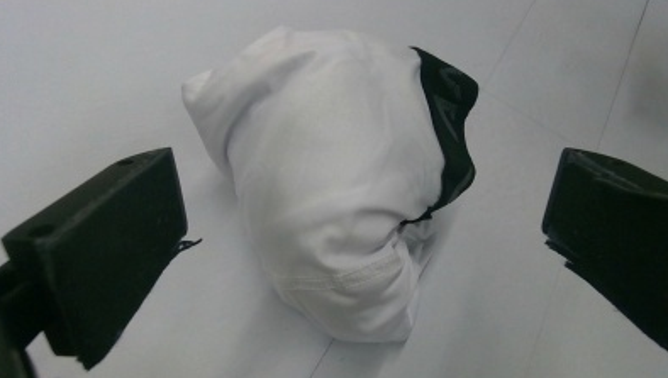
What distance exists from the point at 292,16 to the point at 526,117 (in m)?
0.188

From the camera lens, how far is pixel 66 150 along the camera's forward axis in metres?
0.202

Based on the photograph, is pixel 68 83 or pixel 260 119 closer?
pixel 260 119

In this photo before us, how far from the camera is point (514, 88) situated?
0.277 meters

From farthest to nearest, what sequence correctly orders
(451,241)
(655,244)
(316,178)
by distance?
(451,241), (316,178), (655,244)

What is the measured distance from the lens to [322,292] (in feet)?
0.434

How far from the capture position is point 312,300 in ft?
0.448

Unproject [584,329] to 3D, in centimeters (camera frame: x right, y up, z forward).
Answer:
(13.8, -7.8, 19.9)

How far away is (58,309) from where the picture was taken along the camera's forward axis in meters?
0.055

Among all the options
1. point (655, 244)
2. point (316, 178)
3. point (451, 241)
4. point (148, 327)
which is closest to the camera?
point (655, 244)

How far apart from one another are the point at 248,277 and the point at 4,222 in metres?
0.121

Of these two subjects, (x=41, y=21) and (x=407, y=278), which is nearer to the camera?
(x=407, y=278)

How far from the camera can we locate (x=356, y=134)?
0.135 m

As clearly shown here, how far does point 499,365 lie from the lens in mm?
183

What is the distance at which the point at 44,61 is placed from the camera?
0.226 m

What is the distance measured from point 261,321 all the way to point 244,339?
0.011 m

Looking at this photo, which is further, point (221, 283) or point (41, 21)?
point (41, 21)

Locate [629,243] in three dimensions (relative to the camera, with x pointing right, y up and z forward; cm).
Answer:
(5.6, -1.0, 6.8)

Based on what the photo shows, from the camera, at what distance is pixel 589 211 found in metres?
0.075

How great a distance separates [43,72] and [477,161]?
0.274m

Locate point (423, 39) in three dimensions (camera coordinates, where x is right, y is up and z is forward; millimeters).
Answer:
(69, 115, 285)

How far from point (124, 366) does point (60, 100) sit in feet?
0.512

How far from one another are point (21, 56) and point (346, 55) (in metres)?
0.211
